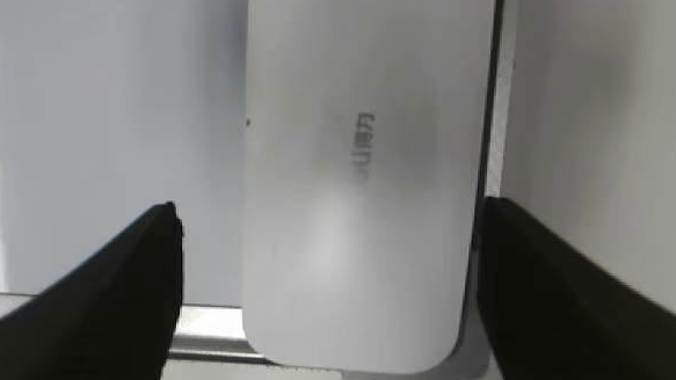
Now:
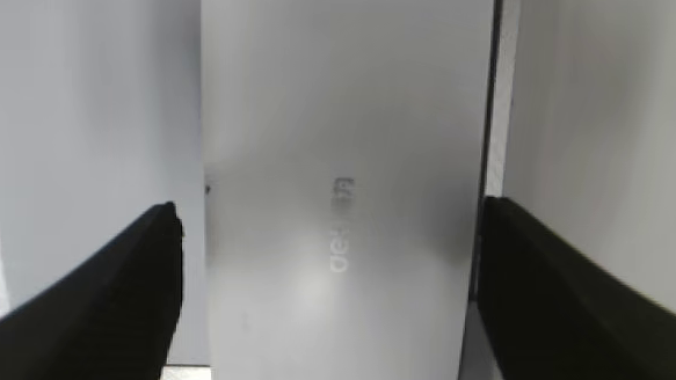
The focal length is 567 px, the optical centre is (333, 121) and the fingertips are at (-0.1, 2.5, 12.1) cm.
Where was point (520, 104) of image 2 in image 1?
[519, 93]
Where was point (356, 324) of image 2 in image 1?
[369, 261]
